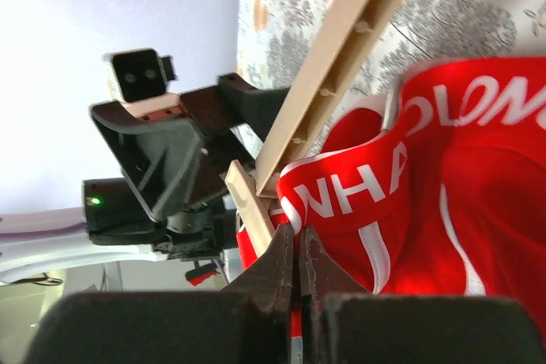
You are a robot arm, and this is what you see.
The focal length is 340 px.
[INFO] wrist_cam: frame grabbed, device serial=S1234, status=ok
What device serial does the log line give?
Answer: The log line gives the device serial as S1234.
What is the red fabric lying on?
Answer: A speckled, patterned surface.
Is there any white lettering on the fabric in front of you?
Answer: Yes, there is.
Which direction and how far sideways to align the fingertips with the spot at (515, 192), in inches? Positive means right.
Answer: +3.4
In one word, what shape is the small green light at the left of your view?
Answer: Round
